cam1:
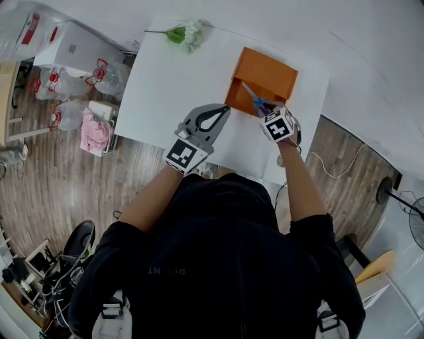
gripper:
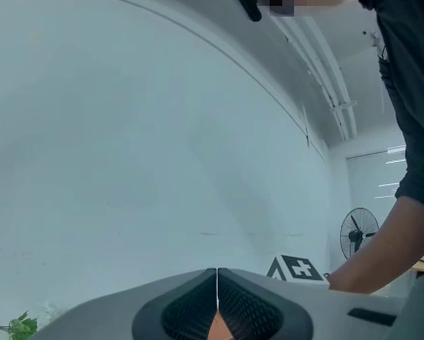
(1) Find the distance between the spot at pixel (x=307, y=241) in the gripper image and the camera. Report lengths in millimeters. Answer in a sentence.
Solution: From the lens, the spot at pixel (x=307, y=241) in the gripper image is about 1066 millimeters away.
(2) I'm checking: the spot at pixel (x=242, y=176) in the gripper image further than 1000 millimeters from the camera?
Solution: no
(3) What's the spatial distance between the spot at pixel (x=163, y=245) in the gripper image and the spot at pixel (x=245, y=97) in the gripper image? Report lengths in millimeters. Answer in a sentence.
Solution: The spot at pixel (x=163, y=245) in the gripper image and the spot at pixel (x=245, y=97) in the gripper image sit about 891 millimeters from each other.
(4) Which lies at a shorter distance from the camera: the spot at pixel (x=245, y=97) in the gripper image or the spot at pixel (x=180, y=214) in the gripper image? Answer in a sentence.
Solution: Between the spot at pixel (x=245, y=97) in the gripper image and the spot at pixel (x=180, y=214) in the gripper image, the one closer to the camera is the spot at pixel (x=180, y=214) in the gripper image.
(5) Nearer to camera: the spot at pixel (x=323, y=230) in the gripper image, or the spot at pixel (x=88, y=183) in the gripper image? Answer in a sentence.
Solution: In the comparison between the spot at pixel (x=323, y=230) in the gripper image and the spot at pixel (x=88, y=183) in the gripper image, the closer to the camera is the spot at pixel (x=88, y=183) in the gripper image.
